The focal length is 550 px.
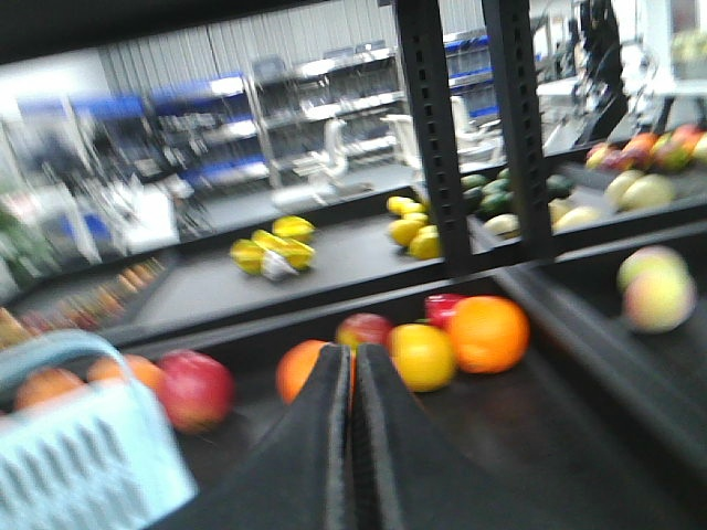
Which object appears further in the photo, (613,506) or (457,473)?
(613,506)

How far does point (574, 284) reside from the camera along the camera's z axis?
2.687 ft

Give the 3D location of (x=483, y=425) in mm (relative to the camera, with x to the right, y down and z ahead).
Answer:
(133, 192, 590)

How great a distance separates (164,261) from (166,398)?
838 mm

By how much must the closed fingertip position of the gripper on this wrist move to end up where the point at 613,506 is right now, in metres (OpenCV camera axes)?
(0.204, 0.179, 0.326)

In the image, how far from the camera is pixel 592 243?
0.919 metres

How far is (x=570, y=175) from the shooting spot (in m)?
1.505

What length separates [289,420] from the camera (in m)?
0.086

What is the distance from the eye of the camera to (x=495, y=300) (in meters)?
0.689

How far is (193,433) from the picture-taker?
2.340 ft

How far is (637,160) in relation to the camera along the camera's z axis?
4.670 feet

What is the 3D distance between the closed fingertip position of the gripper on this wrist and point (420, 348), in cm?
54.3

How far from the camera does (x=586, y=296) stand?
0.817m

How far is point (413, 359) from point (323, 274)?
575 millimetres

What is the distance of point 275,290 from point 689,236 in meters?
0.755

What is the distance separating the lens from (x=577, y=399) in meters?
0.579

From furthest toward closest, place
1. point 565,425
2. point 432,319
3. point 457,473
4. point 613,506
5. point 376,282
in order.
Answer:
point 376,282 > point 432,319 > point 565,425 > point 613,506 > point 457,473

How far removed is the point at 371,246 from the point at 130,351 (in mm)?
627

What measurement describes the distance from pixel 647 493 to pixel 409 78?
56.6cm

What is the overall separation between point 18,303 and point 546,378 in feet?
4.498

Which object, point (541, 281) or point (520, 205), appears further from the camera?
point (520, 205)

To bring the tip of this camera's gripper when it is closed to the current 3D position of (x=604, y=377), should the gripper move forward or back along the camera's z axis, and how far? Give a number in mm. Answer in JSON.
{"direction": "forward", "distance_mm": 379}

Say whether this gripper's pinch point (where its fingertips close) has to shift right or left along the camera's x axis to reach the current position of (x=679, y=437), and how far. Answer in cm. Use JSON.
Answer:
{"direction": "right", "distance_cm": 23.4}

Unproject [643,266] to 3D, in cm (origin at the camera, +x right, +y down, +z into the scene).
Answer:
(36.7, 2.6, 71.5)

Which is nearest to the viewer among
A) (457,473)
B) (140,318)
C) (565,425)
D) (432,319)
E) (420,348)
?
(457,473)

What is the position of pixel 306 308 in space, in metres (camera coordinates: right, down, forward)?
(-0.088, 0.105, 0.920)

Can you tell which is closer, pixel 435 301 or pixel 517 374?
pixel 517 374
